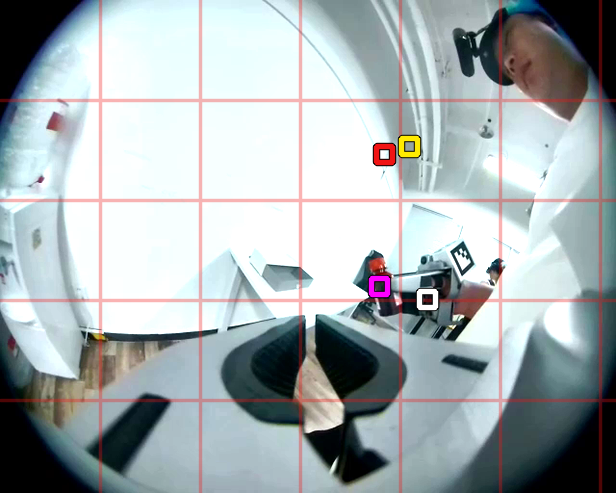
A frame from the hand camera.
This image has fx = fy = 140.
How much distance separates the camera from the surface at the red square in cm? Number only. 155
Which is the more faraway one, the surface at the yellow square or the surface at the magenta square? surface at the yellow square
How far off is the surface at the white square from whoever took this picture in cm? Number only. 22
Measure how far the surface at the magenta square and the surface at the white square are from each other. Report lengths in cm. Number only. 11
